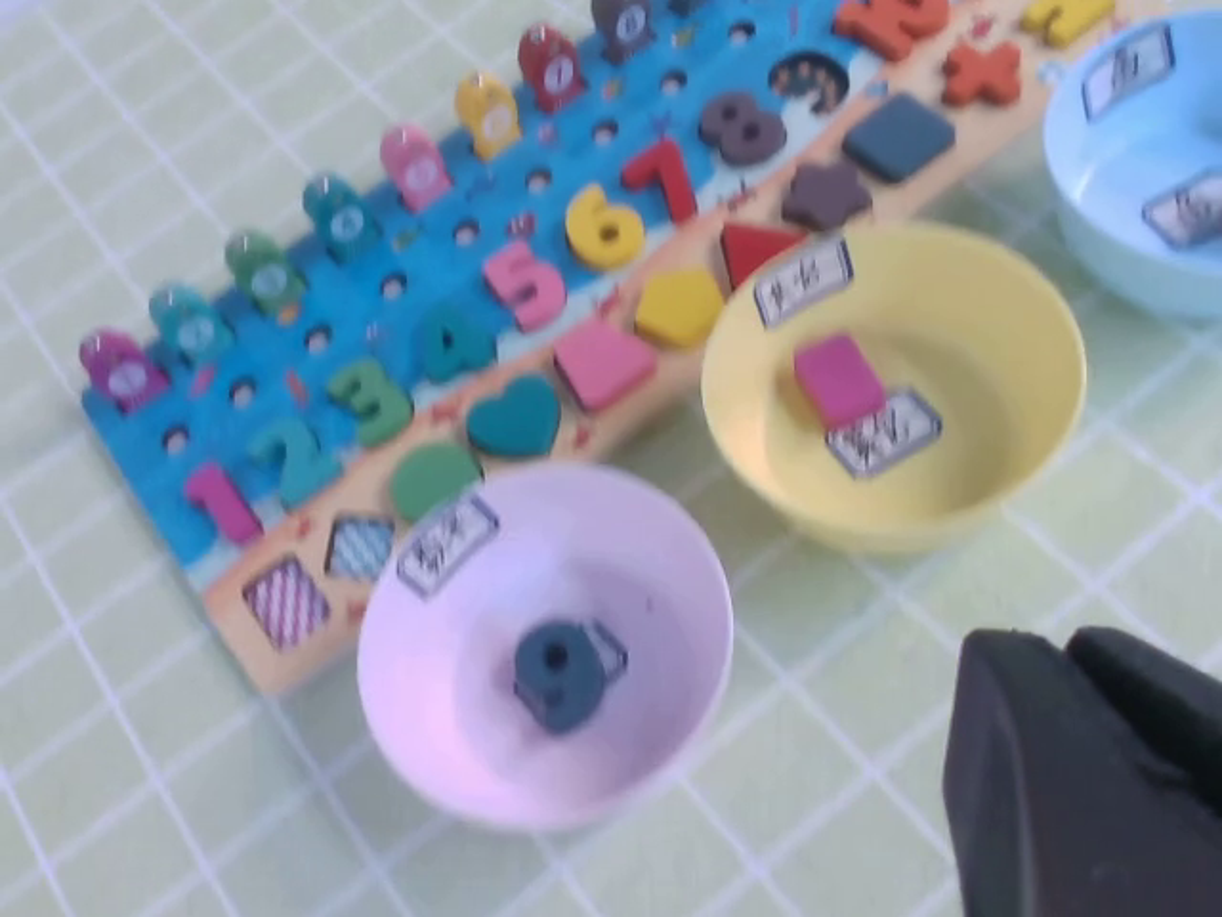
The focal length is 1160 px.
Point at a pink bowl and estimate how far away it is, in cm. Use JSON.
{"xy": [548, 543], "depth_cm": 40.6}
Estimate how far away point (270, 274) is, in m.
0.480
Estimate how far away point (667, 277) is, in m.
0.454
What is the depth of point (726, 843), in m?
0.360
